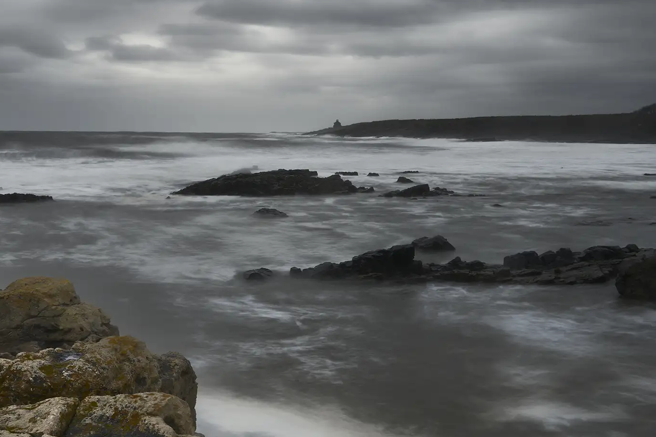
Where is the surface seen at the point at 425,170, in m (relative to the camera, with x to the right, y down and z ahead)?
(8.12, -4.01, 60.19)

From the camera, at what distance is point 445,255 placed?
21438 millimetres

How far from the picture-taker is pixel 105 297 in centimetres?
1505

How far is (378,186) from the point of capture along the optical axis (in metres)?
44.4

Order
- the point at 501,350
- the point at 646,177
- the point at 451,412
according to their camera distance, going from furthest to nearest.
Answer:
the point at 646,177 > the point at 501,350 > the point at 451,412

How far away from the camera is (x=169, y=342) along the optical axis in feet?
40.0

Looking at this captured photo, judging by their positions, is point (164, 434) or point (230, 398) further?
point (230, 398)

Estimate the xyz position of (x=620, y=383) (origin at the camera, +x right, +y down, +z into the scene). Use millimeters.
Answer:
(4506, 2614, 11176)

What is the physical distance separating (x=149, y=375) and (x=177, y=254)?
15389 mm

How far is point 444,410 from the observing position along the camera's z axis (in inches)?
381

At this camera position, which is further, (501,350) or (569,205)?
(569,205)

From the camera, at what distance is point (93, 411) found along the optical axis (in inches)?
172

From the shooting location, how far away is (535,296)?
16347 millimetres

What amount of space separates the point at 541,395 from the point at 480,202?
25513 millimetres

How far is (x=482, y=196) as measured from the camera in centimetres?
3806

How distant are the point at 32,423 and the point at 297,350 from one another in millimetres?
8136

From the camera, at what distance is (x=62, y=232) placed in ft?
75.8

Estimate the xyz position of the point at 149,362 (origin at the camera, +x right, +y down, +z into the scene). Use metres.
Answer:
(-1.54, 1.25, 5.59)

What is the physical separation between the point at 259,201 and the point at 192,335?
2194 cm

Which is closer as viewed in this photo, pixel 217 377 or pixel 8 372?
pixel 8 372

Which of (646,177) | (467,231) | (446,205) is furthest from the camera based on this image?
(646,177)

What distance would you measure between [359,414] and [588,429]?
2966 millimetres

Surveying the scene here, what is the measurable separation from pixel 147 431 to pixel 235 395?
18.5ft
